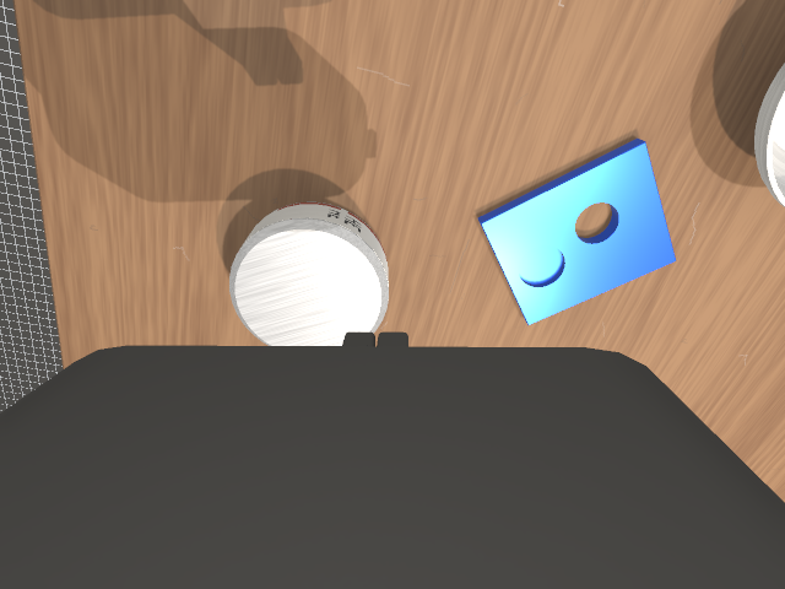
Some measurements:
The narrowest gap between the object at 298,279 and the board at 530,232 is 5.6 cm.
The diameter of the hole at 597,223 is 2.4 cm.
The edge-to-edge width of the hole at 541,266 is 2.7 cm.
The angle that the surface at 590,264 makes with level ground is 0 degrees.
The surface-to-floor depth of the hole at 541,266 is 0.4 cm.
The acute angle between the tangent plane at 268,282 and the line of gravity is 90 degrees.
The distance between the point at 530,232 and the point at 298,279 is 13.0 cm.
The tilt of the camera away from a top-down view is 29 degrees.
